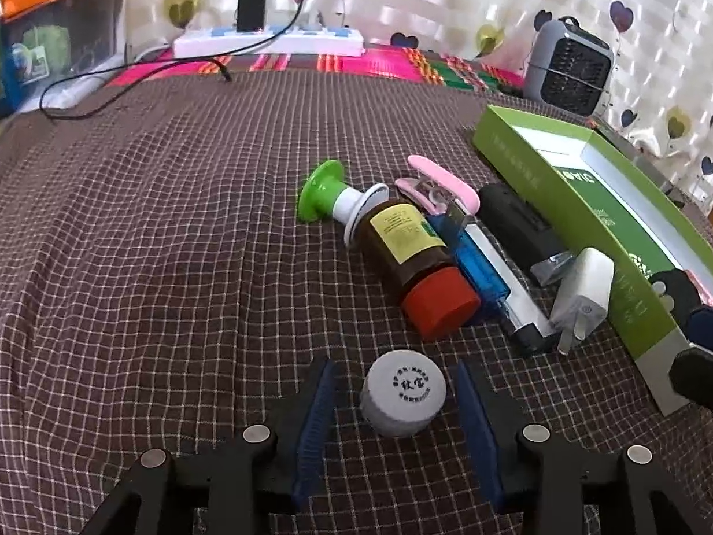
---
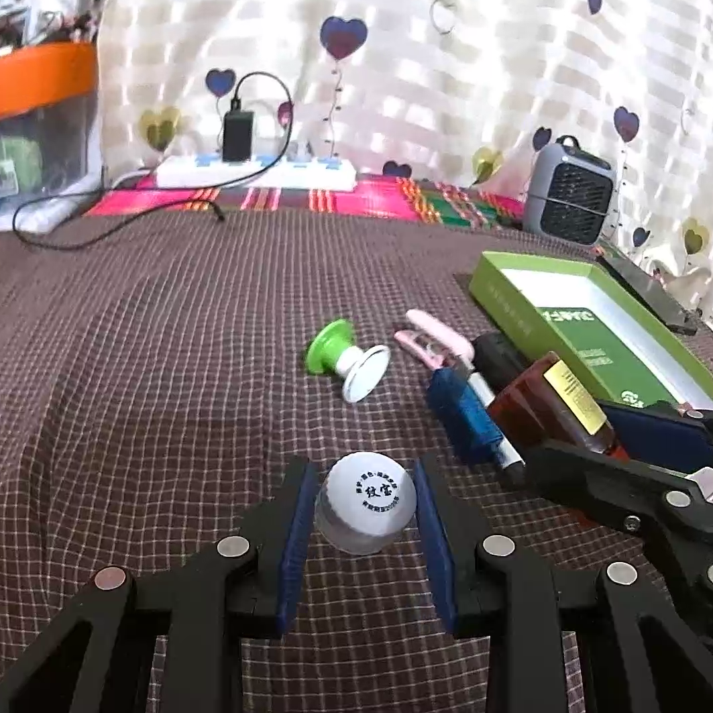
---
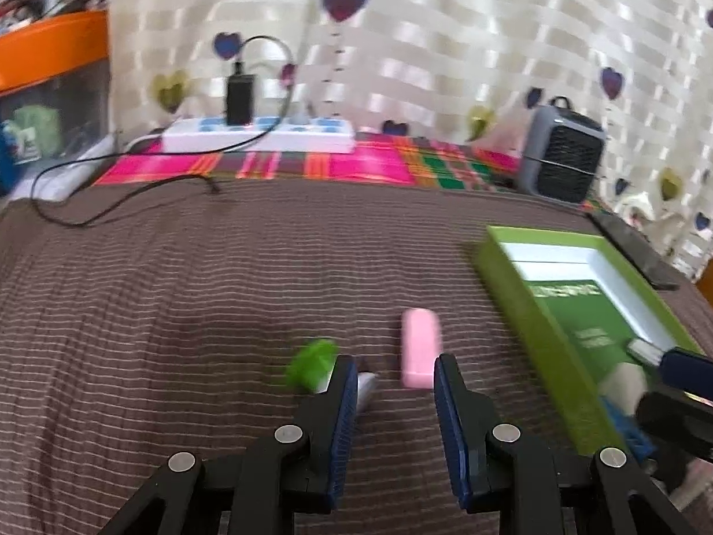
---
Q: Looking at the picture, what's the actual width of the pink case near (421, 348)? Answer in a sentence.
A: A grasp on the pink case near (421, 348) requires a jaw opening of about 22 mm.
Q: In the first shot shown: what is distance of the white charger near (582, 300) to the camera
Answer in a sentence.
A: Along the camera's viewing axis, the white charger near (582, 300) is 141 mm out.
